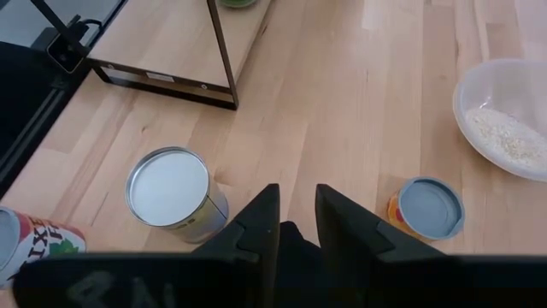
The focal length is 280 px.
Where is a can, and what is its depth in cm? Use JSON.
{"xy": [175, 199], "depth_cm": 22.2}
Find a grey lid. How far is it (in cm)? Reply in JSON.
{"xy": [430, 202], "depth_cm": 28.4}
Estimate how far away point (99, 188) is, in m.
0.325
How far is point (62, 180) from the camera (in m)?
0.331
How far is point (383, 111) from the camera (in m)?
0.364
